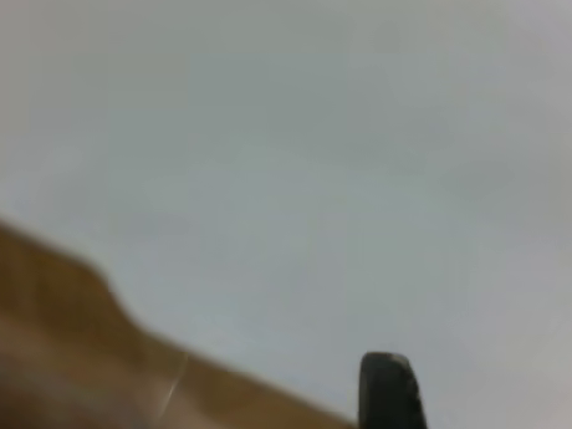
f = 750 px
What's the distance to pixel (x=57, y=154) from the camera position in inches?
Approx. 19.4 in.
Pixel (x=507, y=80) to pixel (x=474, y=362), how far in inches?
Approx. 7.5 in.
How far from the camera would you say pixel (x=466, y=376) is in inches?
Approx. 18.5 in.
Say the depth of pixel (x=507, y=80). (Unit: inches)
Approx. 20.4 in.
Where along the depth axis is pixel (x=264, y=218), counting from the camera in inches?
Approx. 19.3 in.
